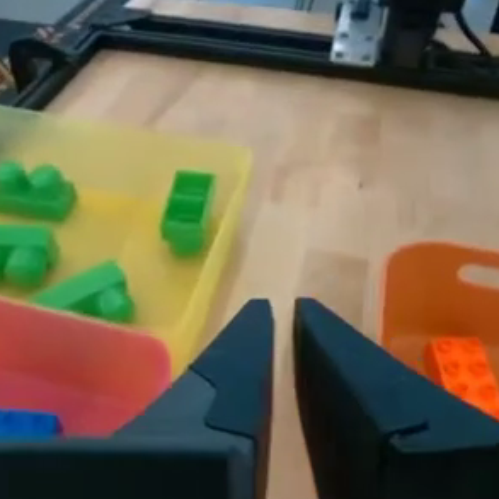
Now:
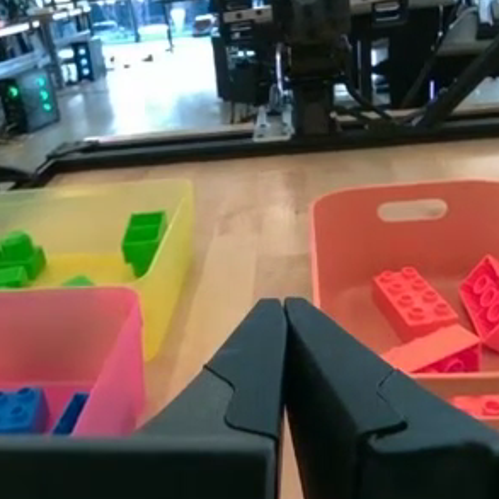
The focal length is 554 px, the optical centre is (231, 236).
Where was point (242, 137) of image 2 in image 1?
[318, 46]
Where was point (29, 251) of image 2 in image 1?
[60, 189]
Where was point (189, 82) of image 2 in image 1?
out of view
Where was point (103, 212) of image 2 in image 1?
[145, 155]
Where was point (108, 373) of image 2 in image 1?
hidden
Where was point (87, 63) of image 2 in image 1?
out of view
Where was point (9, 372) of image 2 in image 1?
[26, 366]
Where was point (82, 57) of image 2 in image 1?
out of view
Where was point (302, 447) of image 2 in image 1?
on the gripper
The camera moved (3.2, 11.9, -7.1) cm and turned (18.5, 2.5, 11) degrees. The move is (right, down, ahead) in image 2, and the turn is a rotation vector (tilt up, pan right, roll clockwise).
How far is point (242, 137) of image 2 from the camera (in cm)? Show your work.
Same point in image 1: (318, 46)
Lens distortion: small
With the camera's turn undone = (318, 46) rotated by (-18.5, -2.5, -11) degrees = (270, 221)
Disparity in y = 221 - 137 = 84 px
Pixels from centre = 221 - 236 = -15 px
Depth = (focal length * move down - pixels from centre * move ahead) / disparity = (554 * 11.9 - (-15) * (-7.1)) / 84 = (6592.6 - 106.5) / 84 = 6486.1 / 84 = 77.2 cm
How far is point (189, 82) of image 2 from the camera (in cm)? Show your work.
Same point in image 1: out of view, so can't triangulate
Depth by eye ≈ 523.8 cm
